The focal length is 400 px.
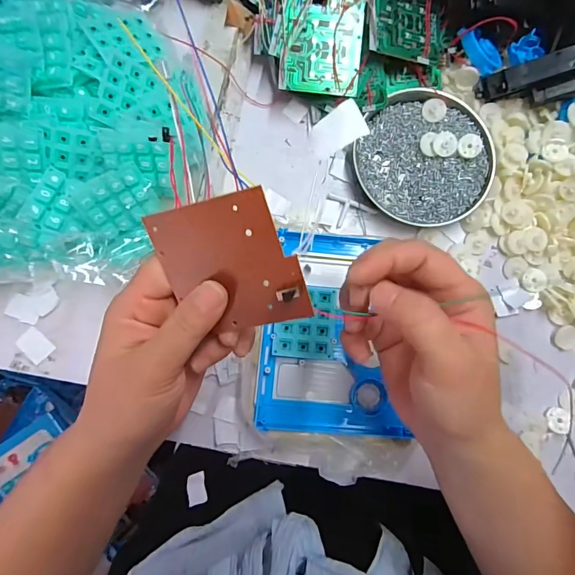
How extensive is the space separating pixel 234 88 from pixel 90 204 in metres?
0.183

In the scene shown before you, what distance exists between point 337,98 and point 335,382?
0.868 feet

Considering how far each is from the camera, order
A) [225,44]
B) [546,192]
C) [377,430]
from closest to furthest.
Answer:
1. [377,430]
2. [546,192]
3. [225,44]

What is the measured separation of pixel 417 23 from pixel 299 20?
11.1 centimetres

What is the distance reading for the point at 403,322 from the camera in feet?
0.607

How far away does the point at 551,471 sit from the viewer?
13.74 inches

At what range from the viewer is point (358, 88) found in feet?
1.191

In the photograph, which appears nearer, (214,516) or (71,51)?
(71,51)

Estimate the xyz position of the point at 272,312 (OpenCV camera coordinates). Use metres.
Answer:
(-0.007, 0.013, 0.215)

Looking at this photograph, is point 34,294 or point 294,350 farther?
point 34,294

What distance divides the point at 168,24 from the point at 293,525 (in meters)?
0.464

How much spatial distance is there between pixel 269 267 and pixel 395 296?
65 mm

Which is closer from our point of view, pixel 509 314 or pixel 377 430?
pixel 377 430

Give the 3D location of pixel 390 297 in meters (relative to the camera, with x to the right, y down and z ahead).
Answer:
(0.051, 0.004, 0.190)

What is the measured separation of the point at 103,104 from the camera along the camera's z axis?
1.094 feet

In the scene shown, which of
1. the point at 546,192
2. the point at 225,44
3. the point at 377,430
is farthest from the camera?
the point at 225,44

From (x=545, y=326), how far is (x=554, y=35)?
28.8 centimetres

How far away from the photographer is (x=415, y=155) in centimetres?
38.3

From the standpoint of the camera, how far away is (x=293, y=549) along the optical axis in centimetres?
29.3

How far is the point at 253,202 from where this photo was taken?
0.190 meters

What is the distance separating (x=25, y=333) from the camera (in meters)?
0.364

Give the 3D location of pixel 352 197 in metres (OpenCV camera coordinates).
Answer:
(0.066, -0.091, 0.384)

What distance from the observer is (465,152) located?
0.368 meters
